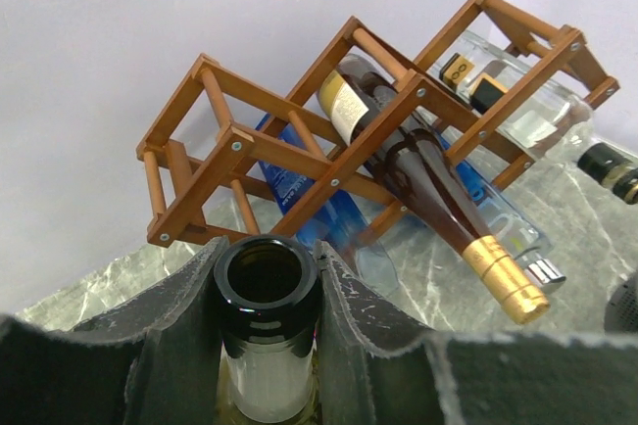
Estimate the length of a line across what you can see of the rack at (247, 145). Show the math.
True size ~ 45.5 cm
Opposite edges: (148, 182), (602, 69)
Apparent size = sqrt((602 - 148)**2 + (182 - 69)**2) = 468 px
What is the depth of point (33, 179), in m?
0.433
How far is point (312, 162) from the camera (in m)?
0.366
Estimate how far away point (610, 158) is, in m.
0.361
